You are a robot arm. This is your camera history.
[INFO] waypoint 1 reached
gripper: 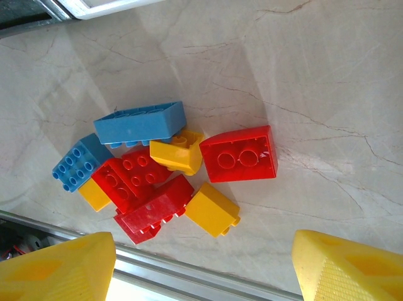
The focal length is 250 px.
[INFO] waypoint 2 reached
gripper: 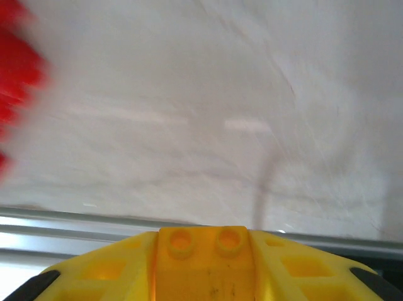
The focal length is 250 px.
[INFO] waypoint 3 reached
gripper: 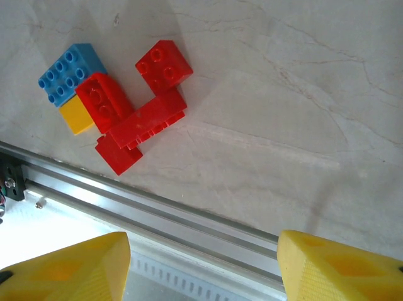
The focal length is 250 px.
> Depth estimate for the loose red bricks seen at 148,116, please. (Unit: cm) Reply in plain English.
I'd estimate 19.7 cm.
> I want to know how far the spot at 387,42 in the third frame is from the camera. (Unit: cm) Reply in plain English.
The depth is 15.1 cm.
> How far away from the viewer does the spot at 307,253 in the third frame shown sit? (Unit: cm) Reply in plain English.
It's about 7.1 cm away.
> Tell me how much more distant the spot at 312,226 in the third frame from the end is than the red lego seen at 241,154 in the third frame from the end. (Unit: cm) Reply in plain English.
Depth difference is 2.8 cm.
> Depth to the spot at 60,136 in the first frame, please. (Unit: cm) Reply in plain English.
I'd estimate 25.6 cm.
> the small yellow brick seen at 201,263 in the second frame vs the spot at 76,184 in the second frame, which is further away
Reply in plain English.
Looks like the spot at 76,184 in the second frame.
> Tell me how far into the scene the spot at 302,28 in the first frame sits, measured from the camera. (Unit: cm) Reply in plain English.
The spot at 302,28 in the first frame sits about 14.4 cm away.
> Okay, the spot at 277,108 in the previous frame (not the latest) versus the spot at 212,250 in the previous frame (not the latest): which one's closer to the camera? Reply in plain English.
The spot at 212,250 in the previous frame (not the latest) is in front.
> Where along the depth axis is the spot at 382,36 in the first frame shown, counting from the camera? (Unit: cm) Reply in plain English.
Around 13.3 cm.
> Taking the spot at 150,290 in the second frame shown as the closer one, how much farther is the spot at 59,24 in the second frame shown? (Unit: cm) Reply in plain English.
4.4 cm farther.
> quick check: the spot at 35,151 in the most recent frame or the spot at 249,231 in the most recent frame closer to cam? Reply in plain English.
The spot at 249,231 in the most recent frame is nearer.
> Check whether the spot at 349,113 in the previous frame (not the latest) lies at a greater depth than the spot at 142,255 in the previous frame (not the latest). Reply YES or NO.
YES
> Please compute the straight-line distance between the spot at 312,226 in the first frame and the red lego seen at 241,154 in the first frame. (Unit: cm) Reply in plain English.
Approximately 8.9 cm.
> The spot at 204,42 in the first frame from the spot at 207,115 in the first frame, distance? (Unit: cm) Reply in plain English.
They're about 5.2 cm apart.
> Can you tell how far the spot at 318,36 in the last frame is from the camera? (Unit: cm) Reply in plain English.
About 16.2 cm from the camera.
